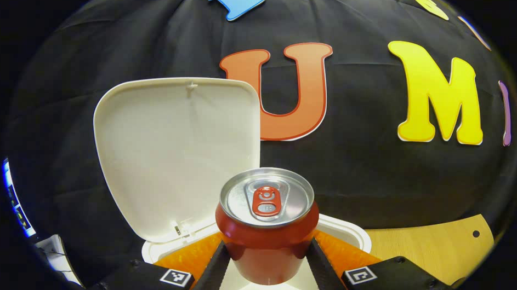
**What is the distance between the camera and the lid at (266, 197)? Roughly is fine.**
98 millimeters

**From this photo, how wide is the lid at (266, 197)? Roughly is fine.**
54 millimeters

